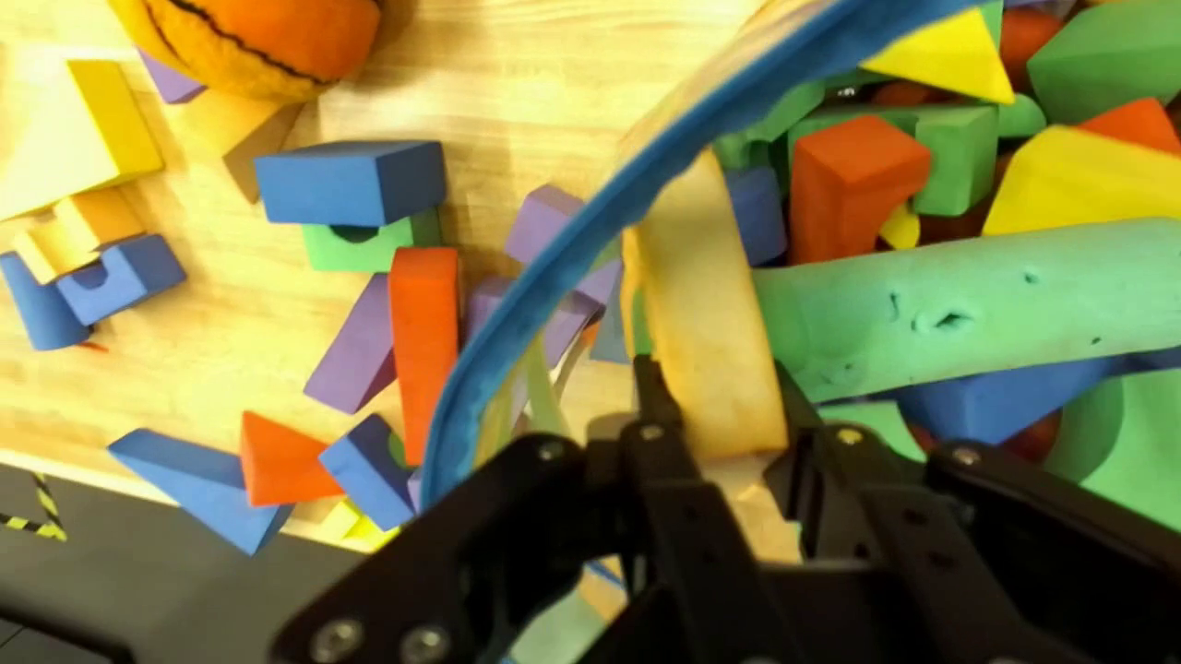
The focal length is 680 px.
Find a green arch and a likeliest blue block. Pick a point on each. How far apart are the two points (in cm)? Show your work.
Green arch: pixel (369, 242), depth ≈ 40.2 cm
Likeliest blue block: pixel (351, 185), depth ≈ 34.9 cm
Gap across the image ≈ 2.3 cm
Depth gap = 40.2 − 34.9 = 5.3 cm
Total distance = √(gap across the image² + depth gap²) = √(2.3² + 5.3²) = 5.8 cm
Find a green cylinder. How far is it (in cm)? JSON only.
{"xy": [978, 304], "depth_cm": 17.2}
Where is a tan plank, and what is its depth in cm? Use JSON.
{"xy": [710, 304], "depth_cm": 15.7}
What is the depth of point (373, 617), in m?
0.082
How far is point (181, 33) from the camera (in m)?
0.310
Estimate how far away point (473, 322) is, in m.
0.402
